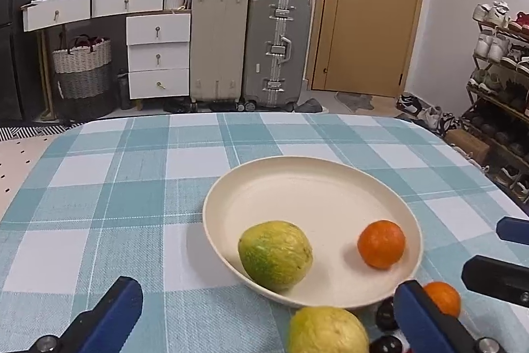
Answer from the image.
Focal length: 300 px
Operator: Reply with right or left: which side of the orange located at (381, 244) is the teal checked cloth located at (119, 199) on in the image?
Robot: left
Operator: Given that the teal checked cloth located at (119, 199) won't move, must the cream plate located at (315, 194) go left or right to reach it?
Robot: left
Operator: From the camera's point of view, does the yellow-green guava need to move closer or farther to get to the cream plate located at (315, 194)?
Robot: farther
Operator: Someone wants to drag the yellow-green guava to the orange located at (381, 244). Do they drag it right or left in the picture?
Robot: right
Operator: In the image, should the yellow-green guava move up or down to reach the cream plate located at (315, 194)?
Robot: up
Operator: Okay, so there's the yellow-green guava. Is the teal checked cloth located at (119, 199) farther from the camera than that, or closer?
Robot: farther
